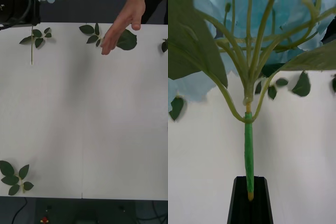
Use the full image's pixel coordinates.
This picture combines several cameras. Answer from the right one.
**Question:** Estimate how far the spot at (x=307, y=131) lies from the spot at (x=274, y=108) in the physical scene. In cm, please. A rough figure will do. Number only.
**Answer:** 14

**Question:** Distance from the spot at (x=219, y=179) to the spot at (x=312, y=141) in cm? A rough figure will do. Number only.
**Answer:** 30

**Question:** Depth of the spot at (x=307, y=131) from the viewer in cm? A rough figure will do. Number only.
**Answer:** 44

